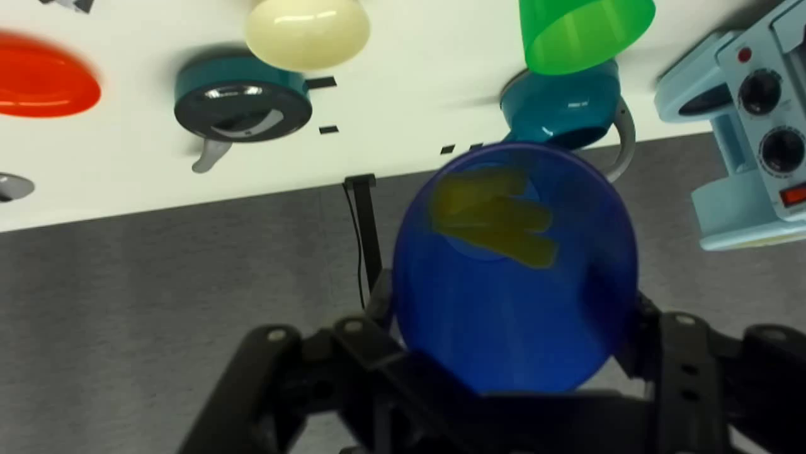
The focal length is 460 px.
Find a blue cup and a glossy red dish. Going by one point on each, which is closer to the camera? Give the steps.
Blue cup: pixel (516, 316), depth ≈ 16.0 cm
Glossy red dish: pixel (48, 84), depth ≈ 34.8 cm
Compare the depths: 16.0 < 34.8
Closer: blue cup
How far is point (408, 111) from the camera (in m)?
0.510
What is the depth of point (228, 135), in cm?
42.2
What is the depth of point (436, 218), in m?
0.156
